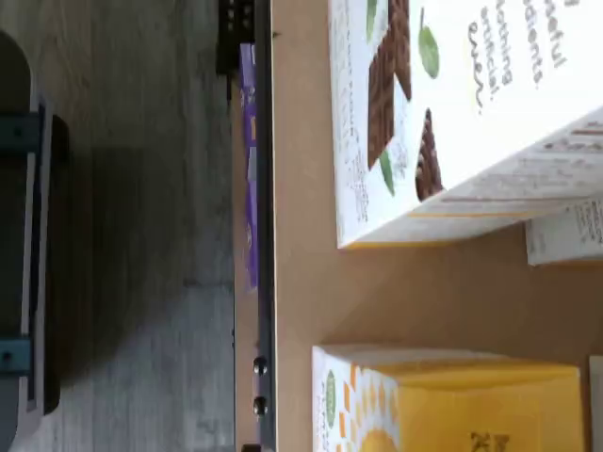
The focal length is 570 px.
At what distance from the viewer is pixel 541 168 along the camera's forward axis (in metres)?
0.119

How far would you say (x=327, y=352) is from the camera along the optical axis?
0.714 ft

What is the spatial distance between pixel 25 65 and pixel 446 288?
0.581 m

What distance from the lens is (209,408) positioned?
942 millimetres

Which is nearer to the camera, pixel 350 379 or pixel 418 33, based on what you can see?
pixel 418 33

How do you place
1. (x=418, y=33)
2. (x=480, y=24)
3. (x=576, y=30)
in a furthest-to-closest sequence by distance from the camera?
(x=418, y=33) > (x=480, y=24) > (x=576, y=30)

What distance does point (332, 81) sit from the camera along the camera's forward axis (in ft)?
0.894

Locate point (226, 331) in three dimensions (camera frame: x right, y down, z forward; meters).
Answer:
(-0.141, 0.162, 0.964)

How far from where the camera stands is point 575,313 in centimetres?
27.9

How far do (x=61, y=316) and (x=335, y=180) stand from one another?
79.6 centimetres

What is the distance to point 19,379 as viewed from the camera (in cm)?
60.1

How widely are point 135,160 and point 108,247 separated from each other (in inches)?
6.11

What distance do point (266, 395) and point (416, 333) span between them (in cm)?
8.6

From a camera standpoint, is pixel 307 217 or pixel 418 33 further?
pixel 307 217

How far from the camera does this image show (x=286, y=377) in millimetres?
255

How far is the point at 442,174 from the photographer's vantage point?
0.138m

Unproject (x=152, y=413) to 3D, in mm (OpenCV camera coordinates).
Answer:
(-256, 288, 928)

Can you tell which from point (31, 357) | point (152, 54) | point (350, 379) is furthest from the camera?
point (152, 54)

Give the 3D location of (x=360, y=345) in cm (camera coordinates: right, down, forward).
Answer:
(2.3, 4.8, 25.1)

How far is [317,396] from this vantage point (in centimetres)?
23.4

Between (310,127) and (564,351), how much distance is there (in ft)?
0.536

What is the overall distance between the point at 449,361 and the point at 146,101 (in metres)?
0.941
